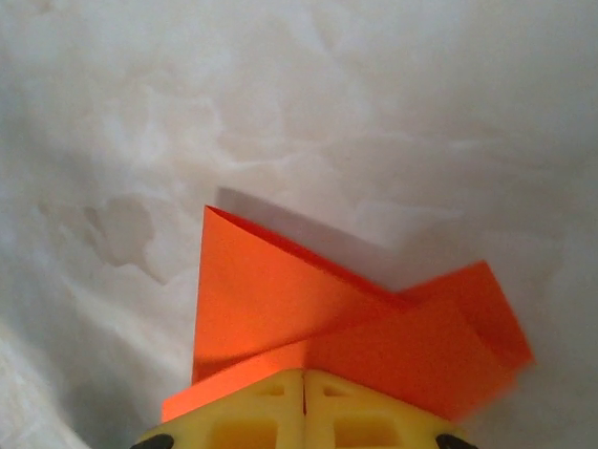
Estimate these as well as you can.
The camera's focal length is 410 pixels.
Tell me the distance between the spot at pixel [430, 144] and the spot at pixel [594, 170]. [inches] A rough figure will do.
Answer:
1 in
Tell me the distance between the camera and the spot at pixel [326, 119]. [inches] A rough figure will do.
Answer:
3 in
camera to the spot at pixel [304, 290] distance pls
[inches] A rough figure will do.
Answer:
4 in
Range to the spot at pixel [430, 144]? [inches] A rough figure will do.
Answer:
3 in
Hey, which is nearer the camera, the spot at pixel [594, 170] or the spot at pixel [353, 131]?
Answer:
the spot at pixel [594, 170]
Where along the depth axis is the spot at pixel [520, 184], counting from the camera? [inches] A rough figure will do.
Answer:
3 in
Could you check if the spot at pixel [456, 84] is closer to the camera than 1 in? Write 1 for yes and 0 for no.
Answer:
0
